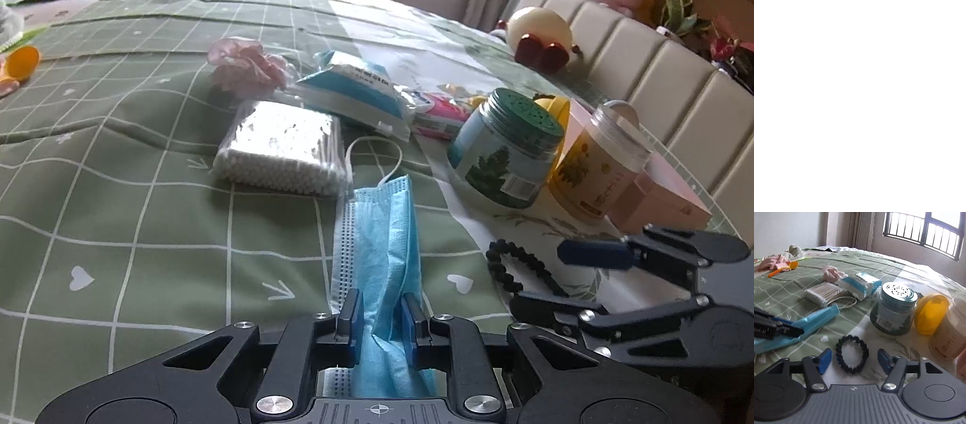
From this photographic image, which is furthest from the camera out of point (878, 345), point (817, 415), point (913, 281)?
point (913, 281)

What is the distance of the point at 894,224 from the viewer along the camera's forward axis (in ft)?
5.24

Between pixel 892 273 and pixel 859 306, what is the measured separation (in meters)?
0.38

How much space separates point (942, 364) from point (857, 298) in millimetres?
236

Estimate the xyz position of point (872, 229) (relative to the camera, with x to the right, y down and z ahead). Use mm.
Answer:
(231, -1534, 1699)

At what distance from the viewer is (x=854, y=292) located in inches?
11.09

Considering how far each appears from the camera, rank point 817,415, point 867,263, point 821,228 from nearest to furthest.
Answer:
1. point 817,415
2. point 867,263
3. point 821,228

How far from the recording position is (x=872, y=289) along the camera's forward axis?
309mm

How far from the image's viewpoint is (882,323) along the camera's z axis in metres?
0.20

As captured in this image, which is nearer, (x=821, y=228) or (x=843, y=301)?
(x=843, y=301)

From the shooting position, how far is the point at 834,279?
32.3 centimetres

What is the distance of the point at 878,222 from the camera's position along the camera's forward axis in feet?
5.33

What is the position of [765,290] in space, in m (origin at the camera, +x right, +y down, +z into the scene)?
(-0.278, -0.085, 0.273)

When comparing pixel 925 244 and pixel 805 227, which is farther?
pixel 925 244

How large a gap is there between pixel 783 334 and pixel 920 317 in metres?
0.23

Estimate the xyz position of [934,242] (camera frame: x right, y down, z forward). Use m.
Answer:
(1.262, -1.266, 1.444)

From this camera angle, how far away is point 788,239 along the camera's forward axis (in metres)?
1.01

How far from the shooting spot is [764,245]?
79.1 centimetres

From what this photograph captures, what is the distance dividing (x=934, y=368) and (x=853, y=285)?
0.26 metres

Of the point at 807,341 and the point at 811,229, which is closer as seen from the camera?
the point at 807,341

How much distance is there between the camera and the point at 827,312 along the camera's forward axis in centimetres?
20.7

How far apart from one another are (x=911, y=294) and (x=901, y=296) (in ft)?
0.09

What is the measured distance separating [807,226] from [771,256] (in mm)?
1017
